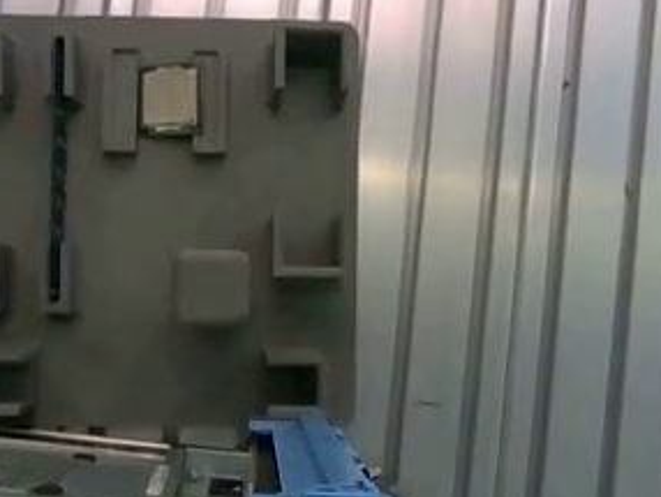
Query: Could a parallel gripper set to 1.6 inches close around the small square silver chip at (x=172, y=100)?
a) Yes
b) No
Result: a
